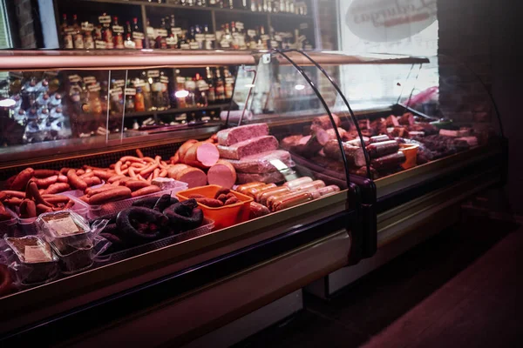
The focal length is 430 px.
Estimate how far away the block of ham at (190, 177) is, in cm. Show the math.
Edges: (167, 170), (207, 182)
True size ≈ 25.1 cm
Apparent size = √((207 − 167)² + (182 − 170)²) = 42 px
Depth = focal length × true size / apparent size = 430 × 25.1 / 42 = 257.0 cm
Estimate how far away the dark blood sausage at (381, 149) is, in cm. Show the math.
Edges: (367, 152), (399, 144)
True size ≈ 23.6 cm
Apparent size = √((399 − 367)² + (152 − 144)²) = 33 px
Depth = focal length × true size / apparent size = 430 × 23.6 / 33 = 307.5 cm
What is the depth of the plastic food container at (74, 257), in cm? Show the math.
Edges: (52, 248), (93, 248)
True size ≈ 16.3 cm
Apparent size = 93 − 52 = 41 px
Depth = focal length × true size / apparent size = 430 × 16.3 / 41 = 171.0 cm
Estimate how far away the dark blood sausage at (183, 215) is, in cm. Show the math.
Edges: (170, 226), (200, 209)
True size ≈ 16.2 cm
Apparent size = √((200 − 170)² + (226 − 209)²) = 34 px
Depth = focal length × true size / apparent size = 430 × 16.2 / 34 = 204.9 cm
